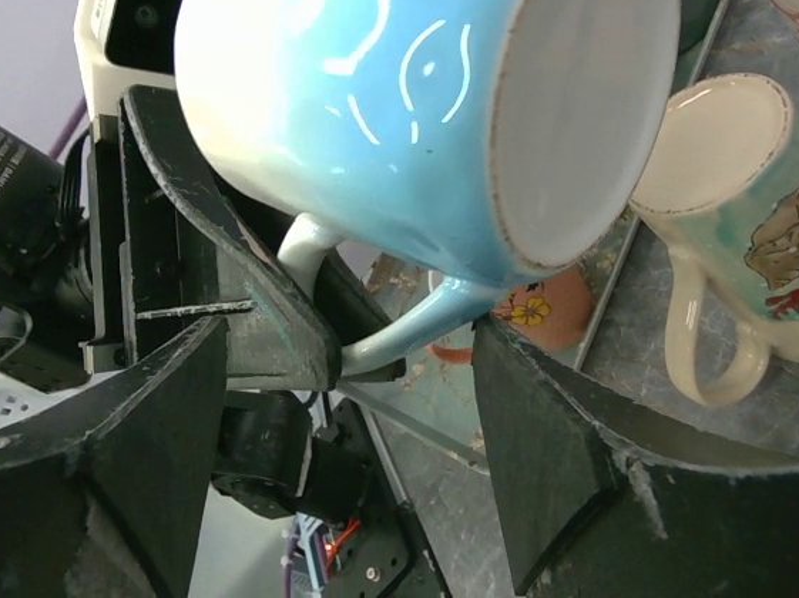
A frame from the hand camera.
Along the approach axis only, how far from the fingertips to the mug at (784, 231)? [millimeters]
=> 85 mm
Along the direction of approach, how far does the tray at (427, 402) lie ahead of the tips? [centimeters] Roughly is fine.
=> 16 cm
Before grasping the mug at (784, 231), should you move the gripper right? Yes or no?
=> yes
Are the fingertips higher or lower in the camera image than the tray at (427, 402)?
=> higher
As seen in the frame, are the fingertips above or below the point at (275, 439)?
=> above
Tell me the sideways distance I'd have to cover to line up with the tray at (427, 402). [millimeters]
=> right 63 mm
